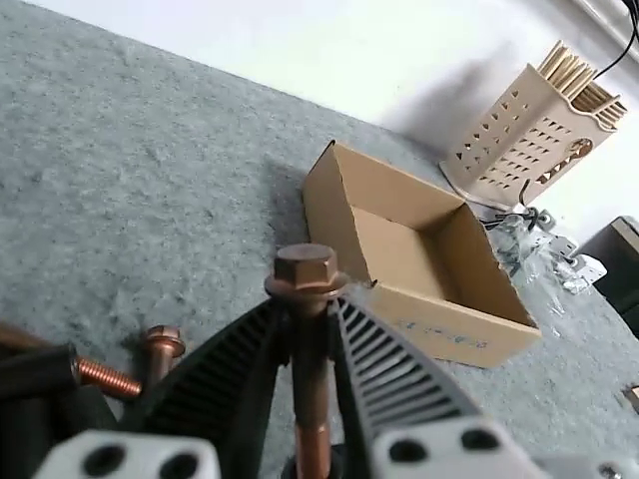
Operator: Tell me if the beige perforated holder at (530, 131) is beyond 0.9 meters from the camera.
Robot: No.
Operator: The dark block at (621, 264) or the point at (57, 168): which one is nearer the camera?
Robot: The point at (57, 168).
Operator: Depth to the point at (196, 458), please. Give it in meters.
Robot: About 0.072 meters.
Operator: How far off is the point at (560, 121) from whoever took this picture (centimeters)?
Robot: About 53.3 centimeters.
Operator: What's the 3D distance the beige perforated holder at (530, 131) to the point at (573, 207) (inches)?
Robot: About 18.6 inches.
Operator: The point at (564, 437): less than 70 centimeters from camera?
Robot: Yes.
